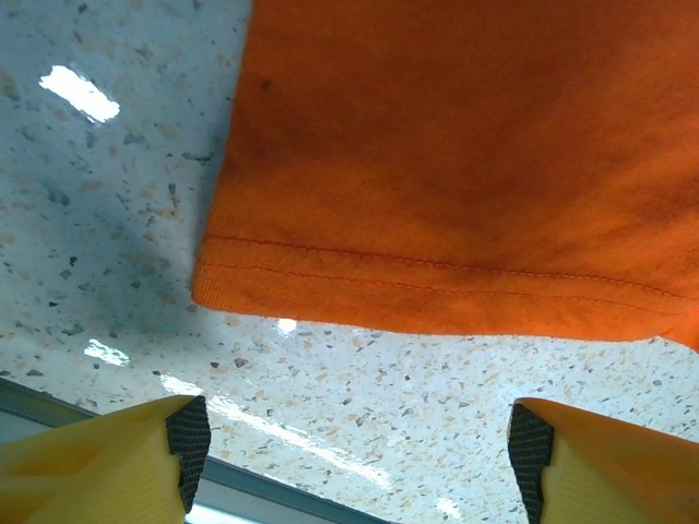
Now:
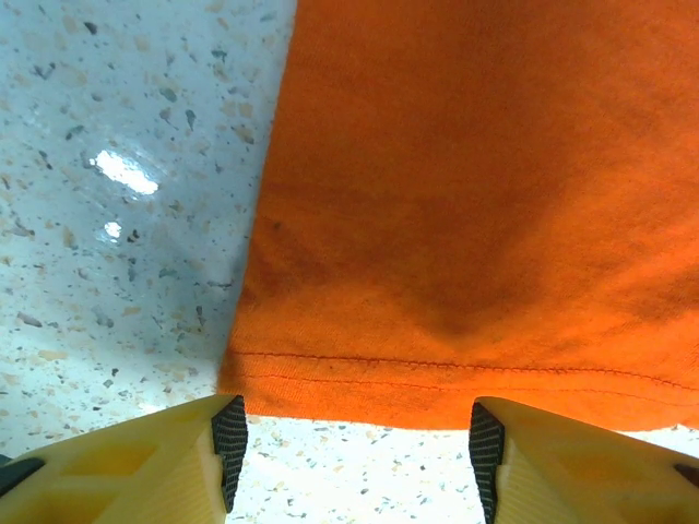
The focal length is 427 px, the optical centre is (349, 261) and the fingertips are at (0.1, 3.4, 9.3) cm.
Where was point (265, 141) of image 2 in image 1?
out of view
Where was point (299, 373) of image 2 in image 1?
[285, 266]
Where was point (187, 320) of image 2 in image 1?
[158, 200]
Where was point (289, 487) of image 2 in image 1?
[269, 396]
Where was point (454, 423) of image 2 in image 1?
[446, 327]
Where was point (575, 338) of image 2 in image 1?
[575, 240]
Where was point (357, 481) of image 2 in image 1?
[340, 391]
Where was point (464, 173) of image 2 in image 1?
[483, 33]
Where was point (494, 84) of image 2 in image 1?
out of view
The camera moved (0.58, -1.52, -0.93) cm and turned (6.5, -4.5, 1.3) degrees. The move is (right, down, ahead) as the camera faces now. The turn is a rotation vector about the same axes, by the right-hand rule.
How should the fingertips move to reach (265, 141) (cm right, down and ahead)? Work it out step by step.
Same point in image 1: out of view, so can't triangulate
Depth by eye ≈ 8.2 cm
Right of the camera = (x − centre x) × depth / focal length = (265 − 349) × 8.2 / 427 = -1.6 cm
Down from the camera = (y − centre y) × depth / focal length = (141 − 261) × 8.2 / 427 = -2.3 cm
From the fingertips = (right, down, depth) − fingertips = (-1.6, -2.3, 8.2) − (0.1, 3.4, 9.3) = (-1.7, -5.7, -1.1) cm
If I closed now, would that point be between the fingertips? no
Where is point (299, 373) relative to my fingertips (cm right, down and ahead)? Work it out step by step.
Same point in image 1: (285, 266)
Lens distortion: small
Corrected for the turn = (285, 266) rotated by (-6.5, 4.5, -1.3) degrees = (319, 316)
Disparity in y = 316 − 373 = -57 px
Pixels from centre = 316 − 261 = 55 px
Depth = (focal length × move down − pixels from centre × move ahead) / disparity = (427 × (-1.52) − 55 × (-0.93)) / (-57) = (-649.04 − (-51.15)) / (-57) = -597.89 / (-57) = 10.5 cm
Right of the camera = (x − centre x) × depth / focal length = (299 − 349) × 10.5 / 427 = -1.2 cm
Down from the camera = (y − centre y) × depth / focal length = (373 − 261) × 10.5 / 427 = 2.8 cm
From the fingertips = (right, down, depth) − fingertips = (-1.2, 2.8, 10.5) − (0.1, 3.4, 9.3) = (-1.3, -0.6, 1.2) cm
If I closed now, would that point be between the fingertips? maybe
